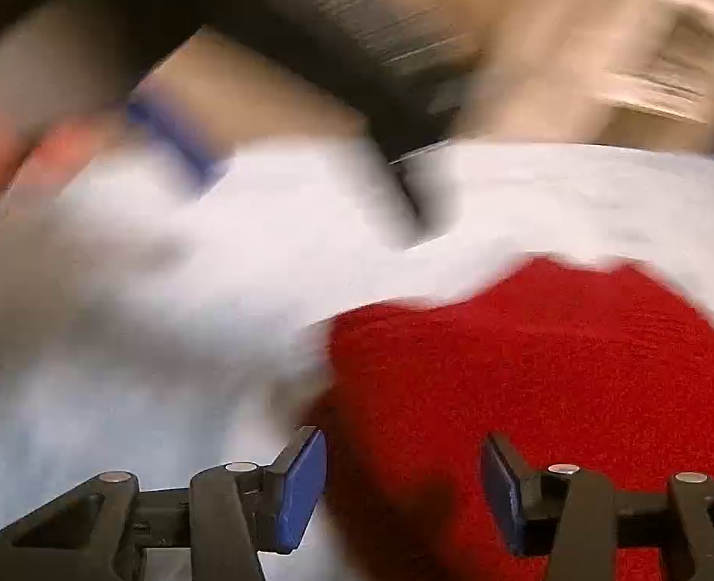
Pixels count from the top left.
Question: Which would the camera see as farther away: the surface at (675, 29) or the surface at (190, 446)?
Answer: surface at (675, 29)

Question: farther from camera: the surface at (255, 170) or the surface at (85, 398)?
Answer: surface at (255, 170)

Question: What's nearer the camera in this picture, the surface at (701, 288) or the surface at (278, 302)?
Answer: surface at (278, 302)

Question: Range to the surface at (101, 261) in millimeters?
Answer: 283

